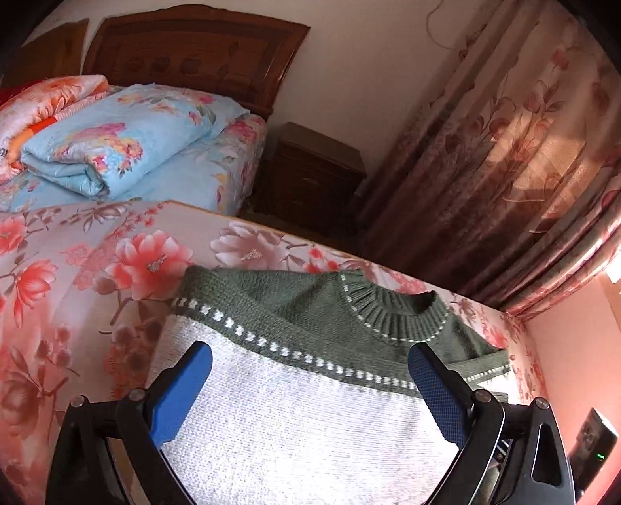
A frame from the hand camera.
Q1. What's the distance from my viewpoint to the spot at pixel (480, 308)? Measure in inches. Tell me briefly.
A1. Its depth is about 14.1 inches.

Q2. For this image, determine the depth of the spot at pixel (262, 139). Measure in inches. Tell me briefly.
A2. About 43.6 inches from the camera.

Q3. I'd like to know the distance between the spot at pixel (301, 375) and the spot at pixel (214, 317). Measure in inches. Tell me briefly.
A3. Around 2.7 inches.

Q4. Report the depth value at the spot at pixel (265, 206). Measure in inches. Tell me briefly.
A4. Close to 52.0 inches.

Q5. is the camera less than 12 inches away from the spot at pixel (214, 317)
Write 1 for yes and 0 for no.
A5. 1

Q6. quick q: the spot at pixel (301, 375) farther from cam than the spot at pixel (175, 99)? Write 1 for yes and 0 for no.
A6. 0

